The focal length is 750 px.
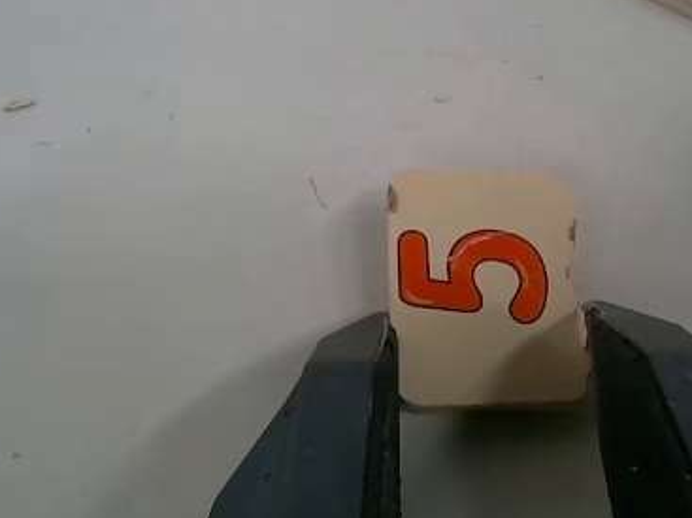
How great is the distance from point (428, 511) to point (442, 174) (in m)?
0.046

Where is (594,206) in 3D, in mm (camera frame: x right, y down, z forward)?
(40, -9, 117)

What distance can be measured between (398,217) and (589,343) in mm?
31

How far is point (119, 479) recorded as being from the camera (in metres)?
0.093

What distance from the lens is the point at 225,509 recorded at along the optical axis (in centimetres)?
6.7

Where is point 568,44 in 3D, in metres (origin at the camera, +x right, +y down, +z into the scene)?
(0.043, -0.042, 0.140)

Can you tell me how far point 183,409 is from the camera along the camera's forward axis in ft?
0.323

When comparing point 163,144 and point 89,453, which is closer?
point 89,453

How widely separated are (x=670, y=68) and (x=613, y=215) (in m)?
0.040

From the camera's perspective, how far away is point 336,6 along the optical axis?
14.5 cm

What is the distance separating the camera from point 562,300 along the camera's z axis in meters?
0.098

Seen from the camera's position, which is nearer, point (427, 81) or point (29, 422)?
point (29, 422)

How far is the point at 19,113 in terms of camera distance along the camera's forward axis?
0.424 ft

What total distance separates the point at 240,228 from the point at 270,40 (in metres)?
0.043

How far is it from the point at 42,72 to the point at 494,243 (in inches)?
3.40

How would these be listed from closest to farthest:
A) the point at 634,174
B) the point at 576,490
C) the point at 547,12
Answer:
the point at 576,490
the point at 634,174
the point at 547,12

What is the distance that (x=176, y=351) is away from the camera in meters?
0.103

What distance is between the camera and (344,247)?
0.113 meters

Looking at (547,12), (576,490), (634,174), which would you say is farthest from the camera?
(547,12)

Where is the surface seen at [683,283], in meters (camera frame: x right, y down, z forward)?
(0.052, 0.004, 0.109)

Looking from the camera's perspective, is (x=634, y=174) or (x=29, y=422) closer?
(x=29, y=422)

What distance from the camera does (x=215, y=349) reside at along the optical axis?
104mm
